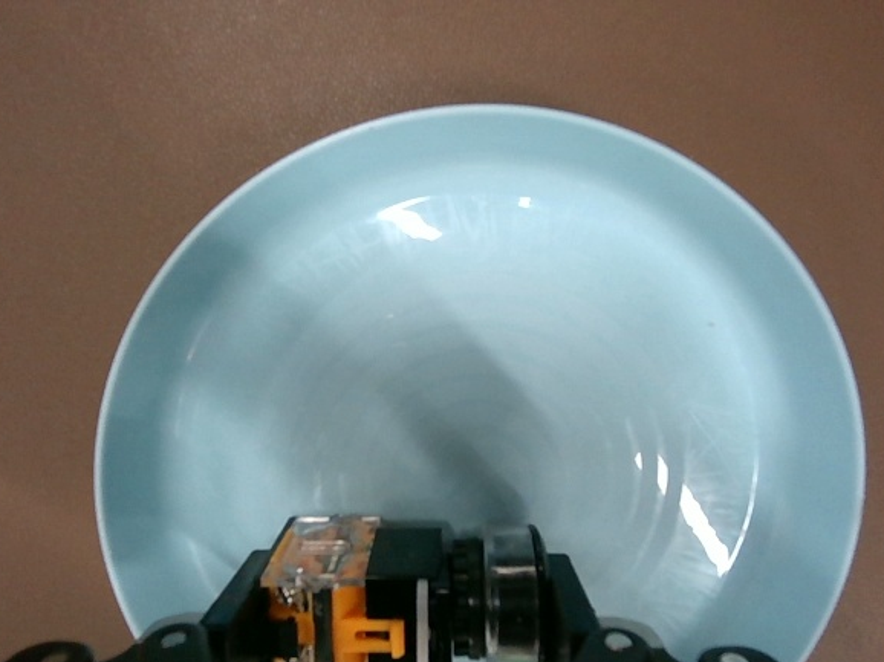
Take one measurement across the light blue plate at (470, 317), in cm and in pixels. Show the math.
Real span: about 17.4 cm
Edges: (117, 357), (857, 399)
Apparent span = sqrt((857 - 117)^2 + (399 - 357)^2) = 741 px
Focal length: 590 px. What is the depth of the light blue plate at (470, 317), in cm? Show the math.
Depth = focal length * real span / apparent span = 590 * 17.4 / 741 = 13.9 cm
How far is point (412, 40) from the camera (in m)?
0.143
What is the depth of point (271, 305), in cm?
14.7
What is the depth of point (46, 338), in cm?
15.4
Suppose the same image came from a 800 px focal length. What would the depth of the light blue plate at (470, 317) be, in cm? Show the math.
Depth = focal length * real span / apparent span = 800 * 17.4 / 741 = 18.8 cm
